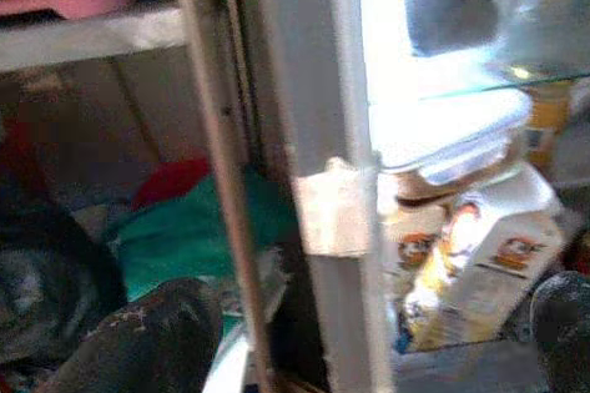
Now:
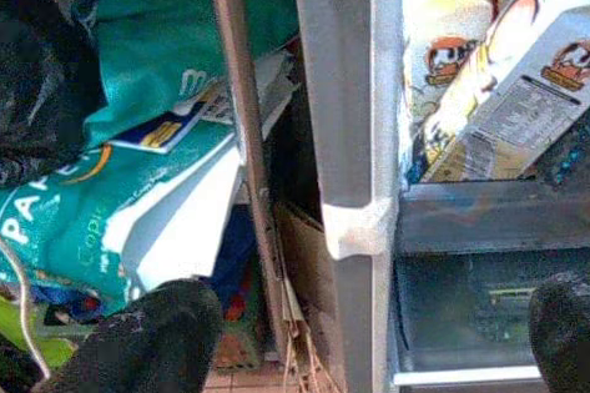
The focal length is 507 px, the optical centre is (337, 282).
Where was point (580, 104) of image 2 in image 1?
[527, 279]
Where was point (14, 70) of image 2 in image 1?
[59, 297]
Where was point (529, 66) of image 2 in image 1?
[481, 257]
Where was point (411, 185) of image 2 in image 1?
[400, 355]
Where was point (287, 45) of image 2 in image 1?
[277, 241]
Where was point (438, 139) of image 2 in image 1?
[418, 314]
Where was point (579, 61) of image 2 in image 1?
[518, 250]
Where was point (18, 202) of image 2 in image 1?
out of view
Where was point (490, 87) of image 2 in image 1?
[454, 274]
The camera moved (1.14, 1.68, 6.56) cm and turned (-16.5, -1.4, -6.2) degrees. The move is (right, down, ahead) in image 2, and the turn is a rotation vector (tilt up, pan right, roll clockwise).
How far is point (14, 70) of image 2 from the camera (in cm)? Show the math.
Same point in image 1: (59, 297)
Lens distortion: small
Corrected for the turn = (59, 297) rotated by (16.5, 1.4, 6.2) degrees = (72, 118)
Disparity in x = 72 − 14 = 58 px
Pixels from centre = 72 − 337 = -265 px
Depth = (focal length × move right − pixels from centre × move ahead) ÷ disparity = (507 × 1.14 − (-265) × 6.56) ÷ 58 = (577.98 − (-1738.4)) ÷ 58 = 2316.38 ÷ 58 = 39.9 cm
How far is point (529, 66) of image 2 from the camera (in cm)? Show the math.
Same point in image 1: (481, 257)
Lens distortion: small
Corrected for the turn = (481, 257) rotated by (16.5, 1.4, 6.2) degrees = (513, 122)
Disparity in y = 122 − 66 = 56 px
Pixels from centre = 122 − 282 = -160 px
Depth = (focal length × move down − pixels from centre × move ahead) ÷ disparity = (507 × 1.68 − (-160) × 6.56) ÷ 56 = (851.76 − (-1049.6)) ÷ 56 = 1901.36 ÷ 56 = 34.0 cm
